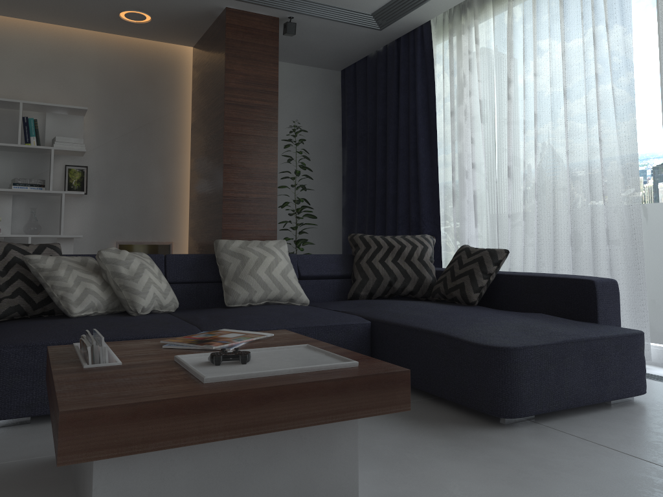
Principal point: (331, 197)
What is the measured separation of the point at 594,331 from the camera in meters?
2.38

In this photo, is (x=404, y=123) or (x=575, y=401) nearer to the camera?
(x=575, y=401)

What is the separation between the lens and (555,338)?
2.24 meters

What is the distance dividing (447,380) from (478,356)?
227 millimetres

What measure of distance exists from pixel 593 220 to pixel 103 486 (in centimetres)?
308

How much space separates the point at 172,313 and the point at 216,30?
2656 mm

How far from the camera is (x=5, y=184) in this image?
187 inches

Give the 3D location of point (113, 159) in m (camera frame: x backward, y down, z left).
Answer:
(-5.17, -0.34, 1.97)

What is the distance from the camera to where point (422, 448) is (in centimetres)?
185

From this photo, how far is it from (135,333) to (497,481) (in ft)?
4.76

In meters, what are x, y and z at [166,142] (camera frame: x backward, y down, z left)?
(-5.40, -0.52, 1.56)

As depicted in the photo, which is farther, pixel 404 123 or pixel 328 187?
pixel 328 187

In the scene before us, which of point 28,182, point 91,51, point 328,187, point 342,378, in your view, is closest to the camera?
point 342,378

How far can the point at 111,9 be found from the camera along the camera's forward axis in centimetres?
460

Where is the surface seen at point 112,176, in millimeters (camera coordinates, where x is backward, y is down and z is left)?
(-5148, -190, 1973)

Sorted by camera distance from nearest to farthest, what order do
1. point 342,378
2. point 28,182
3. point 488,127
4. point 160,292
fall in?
point 342,378
point 160,292
point 488,127
point 28,182

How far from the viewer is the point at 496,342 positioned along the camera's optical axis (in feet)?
7.10

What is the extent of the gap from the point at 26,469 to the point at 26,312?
1.17 m

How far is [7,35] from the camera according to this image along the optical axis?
4.84 meters

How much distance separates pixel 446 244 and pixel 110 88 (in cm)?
329

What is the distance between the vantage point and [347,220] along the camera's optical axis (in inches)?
234

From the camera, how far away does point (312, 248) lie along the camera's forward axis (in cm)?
589

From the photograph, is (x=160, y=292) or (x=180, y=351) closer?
(x=180, y=351)
